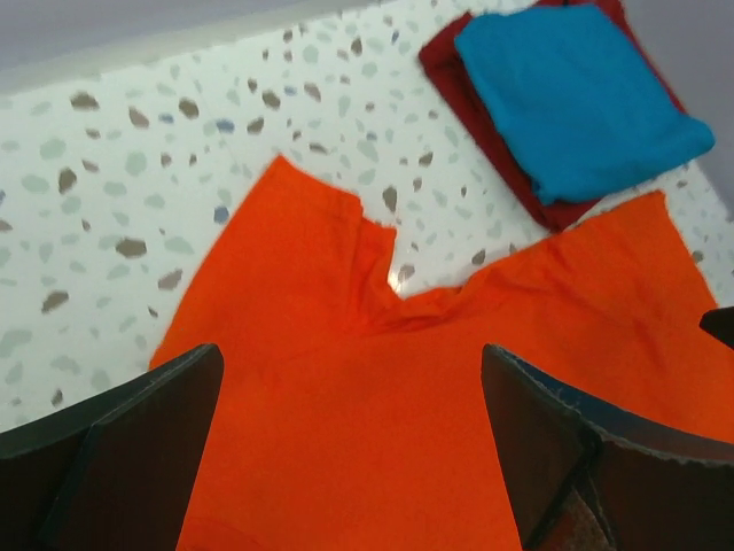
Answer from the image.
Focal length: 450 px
What left-right shift would put the TCP in line with the folded blue t-shirt seen at column 579, row 92? [inches]
Answer: 8.2 in right
Forward distance along the approach axis, fingertips to the folded blue t-shirt seen at column 579, row 92? [inches]
Answer: about 13.3 in
